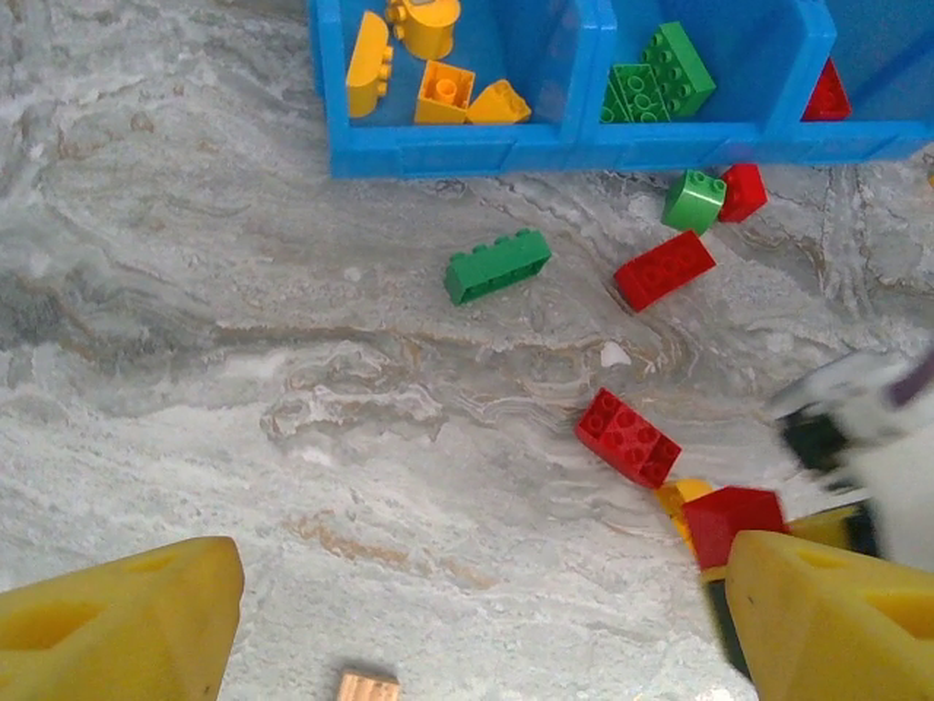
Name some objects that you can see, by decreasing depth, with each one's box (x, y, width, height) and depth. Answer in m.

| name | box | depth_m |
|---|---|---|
| green toy block | [610, 64, 60, 59] | 0.432 |
| green toy block | [642, 22, 73, 96] | 0.430 |
| green toy block | [600, 82, 30, 42] | 0.422 |
| green toy block | [663, 171, 64, 64] | 0.407 |
| blue plastic bin | [309, 0, 625, 178] | 0.388 |
| yellow toy block | [467, 79, 64, 45] | 0.387 |
| yellow toy block | [414, 60, 62, 64] | 0.377 |
| yellow toy block | [346, 10, 47, 108] | 0.368 |
| green toy block | [444, 229, 108, 76] | 0.354 |
| yellow toy block | [654, 479, 60, 73] | 0.345 |

